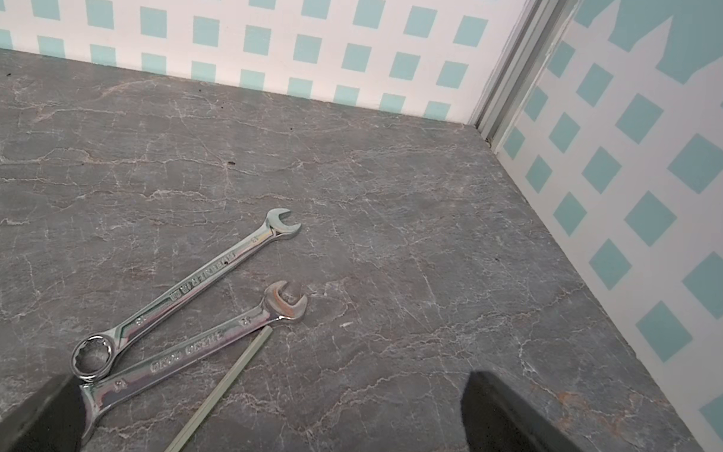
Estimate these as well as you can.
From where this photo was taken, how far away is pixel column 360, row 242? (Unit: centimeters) The depth is 31 centimeters.
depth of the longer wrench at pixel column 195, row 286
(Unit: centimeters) Looks like 23 centimeters.
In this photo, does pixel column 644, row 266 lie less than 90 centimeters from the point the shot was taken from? Yes.
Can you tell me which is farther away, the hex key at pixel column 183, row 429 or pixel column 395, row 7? My answer is pixel column 395, row 7.
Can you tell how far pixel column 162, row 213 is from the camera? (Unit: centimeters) Estimated at 26 centimeters.
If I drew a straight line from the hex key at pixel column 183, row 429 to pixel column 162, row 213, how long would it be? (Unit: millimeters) I get 139 millimeters.
